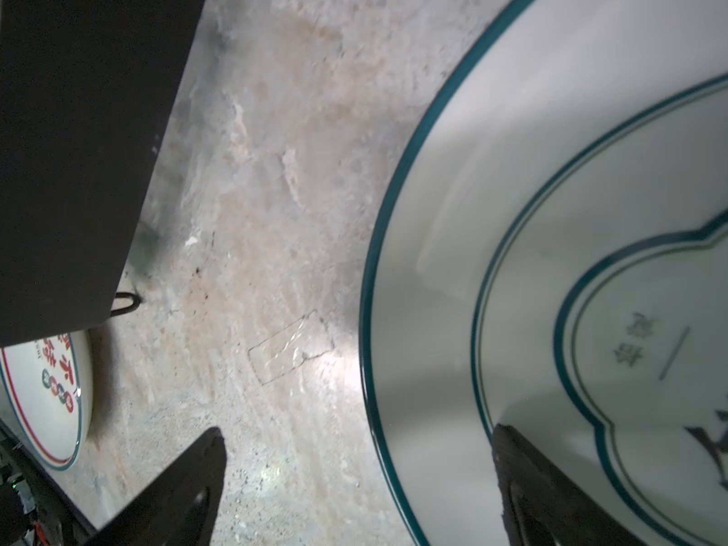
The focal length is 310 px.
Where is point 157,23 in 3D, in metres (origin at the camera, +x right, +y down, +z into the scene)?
(-0.071, -0.081, 0.103)

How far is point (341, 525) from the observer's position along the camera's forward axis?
14.5 centimetres

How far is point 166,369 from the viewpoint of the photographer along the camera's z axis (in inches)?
7.85

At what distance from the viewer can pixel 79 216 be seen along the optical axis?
0.408ft

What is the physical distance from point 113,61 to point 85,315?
0.12 m

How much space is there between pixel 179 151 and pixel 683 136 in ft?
0.66

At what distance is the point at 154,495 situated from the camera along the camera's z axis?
0.217 feet

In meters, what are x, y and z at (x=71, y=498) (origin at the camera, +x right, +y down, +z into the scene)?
(-0.310, 0.223, 0.320)

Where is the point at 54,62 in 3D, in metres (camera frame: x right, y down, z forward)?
(-0.094, -0.060, 0.090)

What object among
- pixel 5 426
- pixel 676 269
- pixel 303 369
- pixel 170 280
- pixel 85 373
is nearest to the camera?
pixel 676 269

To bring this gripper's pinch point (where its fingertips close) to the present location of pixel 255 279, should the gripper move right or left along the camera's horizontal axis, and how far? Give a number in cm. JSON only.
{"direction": "left", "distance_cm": 5.1}

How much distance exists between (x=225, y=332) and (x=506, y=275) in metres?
0.14

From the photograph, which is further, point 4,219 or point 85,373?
point 85,373

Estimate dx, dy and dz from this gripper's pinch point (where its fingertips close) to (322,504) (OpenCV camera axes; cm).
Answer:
(-1.7, 5.5, 5.4)

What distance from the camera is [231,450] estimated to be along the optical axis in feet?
0.58

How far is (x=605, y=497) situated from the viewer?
9.1cm

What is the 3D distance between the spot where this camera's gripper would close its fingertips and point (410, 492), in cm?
3.3

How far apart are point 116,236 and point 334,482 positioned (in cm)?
15.0

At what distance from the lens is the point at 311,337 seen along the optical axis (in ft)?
0.45

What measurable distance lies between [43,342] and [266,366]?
28.8cm

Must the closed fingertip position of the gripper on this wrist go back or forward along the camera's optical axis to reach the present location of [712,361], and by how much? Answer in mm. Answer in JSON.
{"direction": "back", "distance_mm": 17}

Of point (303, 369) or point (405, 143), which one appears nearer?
point (405, 143)

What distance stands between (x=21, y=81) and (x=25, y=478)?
1.617ft

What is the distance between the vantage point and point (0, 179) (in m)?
0.10

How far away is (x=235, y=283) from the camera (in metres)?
0.16

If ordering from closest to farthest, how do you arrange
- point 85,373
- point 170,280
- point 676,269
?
point 676,269 → point 170,280 → point 85,373

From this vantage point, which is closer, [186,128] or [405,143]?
[405,143]
